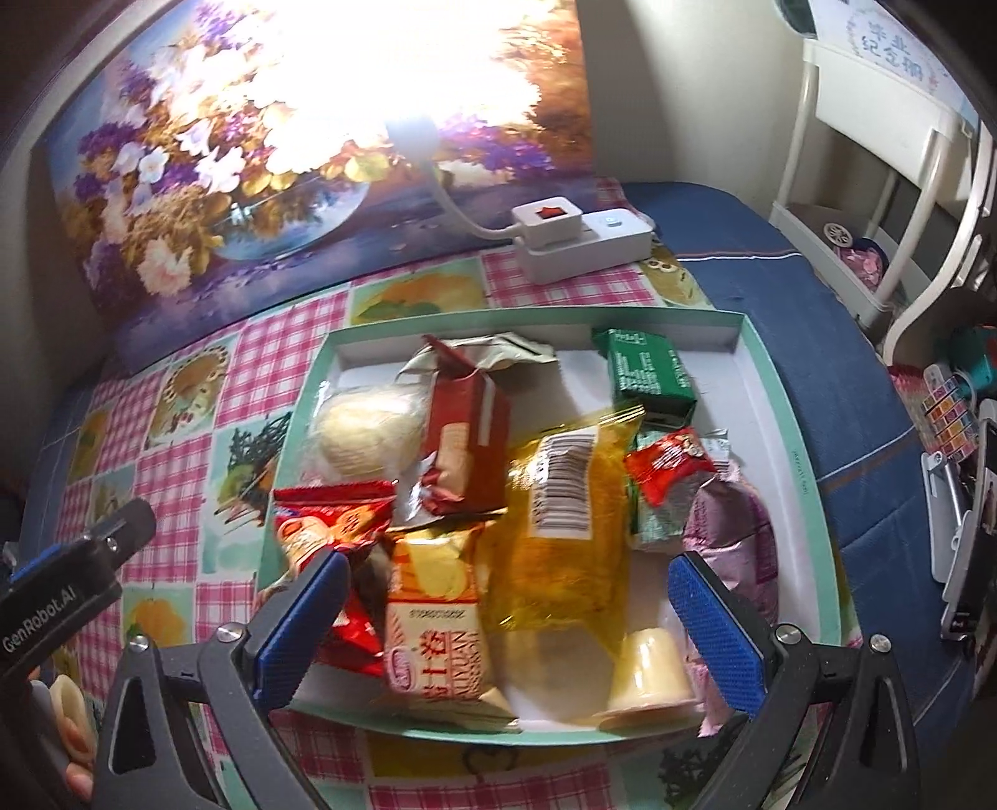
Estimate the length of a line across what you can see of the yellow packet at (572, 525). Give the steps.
Physical size ≈ 5.5 cm
Edge pixels: (500, 519), (627, 530)
Size in the image = sqrt((627 - 500)^2 + (530 - 519)^2) = 127 px
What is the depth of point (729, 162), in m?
0.343
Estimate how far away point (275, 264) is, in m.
0.289
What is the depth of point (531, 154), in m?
0.260
